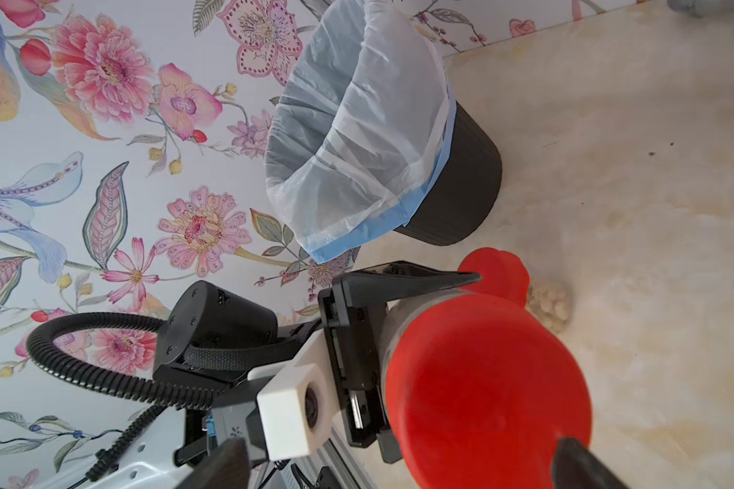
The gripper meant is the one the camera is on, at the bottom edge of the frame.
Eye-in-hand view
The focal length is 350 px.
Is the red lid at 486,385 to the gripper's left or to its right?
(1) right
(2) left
(1) right

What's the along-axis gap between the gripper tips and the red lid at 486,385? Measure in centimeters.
2.2 cm

